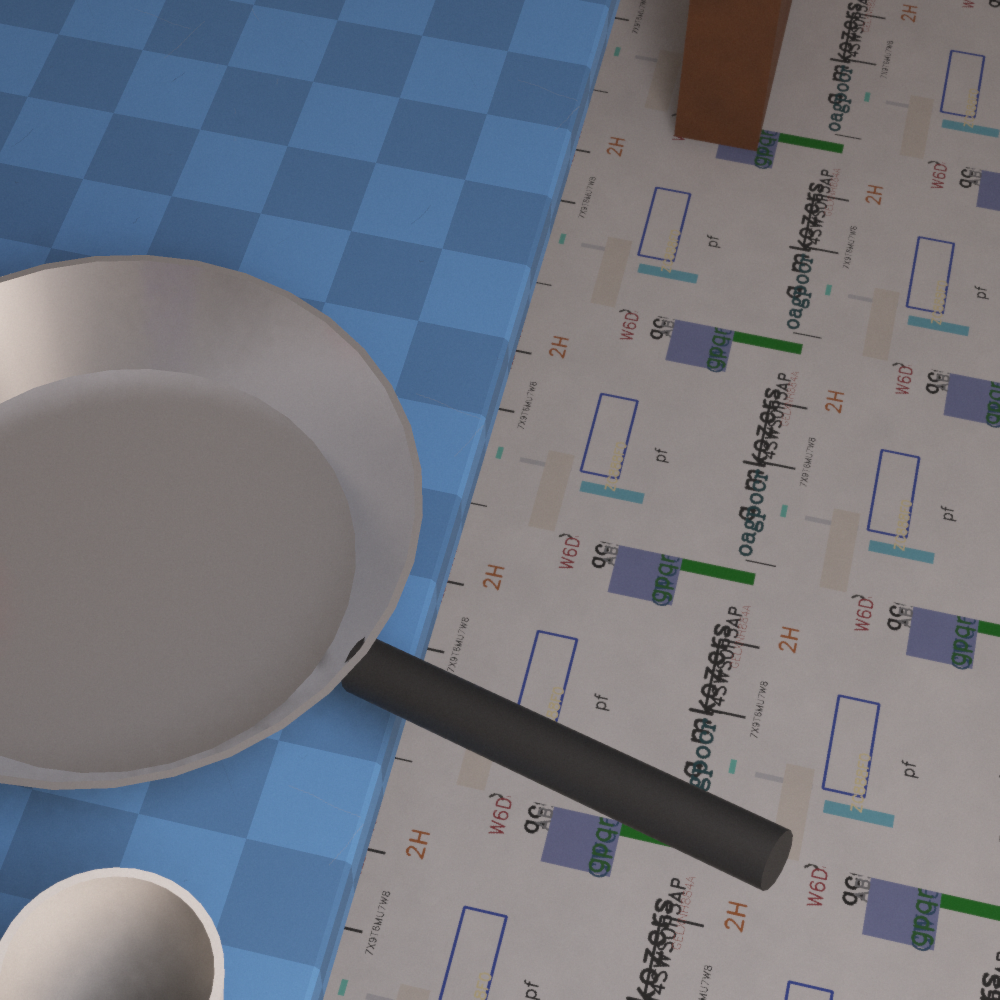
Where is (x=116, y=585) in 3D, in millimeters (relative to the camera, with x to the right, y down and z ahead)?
(-149, 33, 848)

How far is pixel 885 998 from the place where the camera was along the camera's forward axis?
1649mm

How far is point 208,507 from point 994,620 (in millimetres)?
1105

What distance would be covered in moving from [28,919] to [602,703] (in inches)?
44.74

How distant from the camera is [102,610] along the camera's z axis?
0.842 meters

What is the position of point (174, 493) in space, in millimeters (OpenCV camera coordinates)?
(-130, -3, 872)

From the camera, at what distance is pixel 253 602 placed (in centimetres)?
84.5

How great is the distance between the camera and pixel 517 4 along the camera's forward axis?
3.391 ft

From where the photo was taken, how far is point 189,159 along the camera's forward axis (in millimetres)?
976

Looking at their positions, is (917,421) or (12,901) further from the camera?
(917,421)

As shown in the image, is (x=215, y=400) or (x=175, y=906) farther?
(x=215, y=400)

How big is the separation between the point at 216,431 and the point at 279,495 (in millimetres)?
41

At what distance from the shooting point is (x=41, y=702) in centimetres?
81.9

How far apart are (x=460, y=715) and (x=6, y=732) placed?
17.6 centimetres

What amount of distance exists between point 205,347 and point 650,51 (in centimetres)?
138.2

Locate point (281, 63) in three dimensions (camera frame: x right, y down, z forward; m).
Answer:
(-0.101, -0.202, 1.010)

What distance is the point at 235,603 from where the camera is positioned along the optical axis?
2.770 feet

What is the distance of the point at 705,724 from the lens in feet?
5.825

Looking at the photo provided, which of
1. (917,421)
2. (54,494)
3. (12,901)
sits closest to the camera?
(12,901)

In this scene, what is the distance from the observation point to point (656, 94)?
216.4 centimetres

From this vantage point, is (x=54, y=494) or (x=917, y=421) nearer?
(x=54, y=494)

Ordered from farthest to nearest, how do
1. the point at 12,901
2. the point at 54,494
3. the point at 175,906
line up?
the point at 54,494, the point at 12,901, the point at 175,906

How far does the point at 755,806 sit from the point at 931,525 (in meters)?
0.317
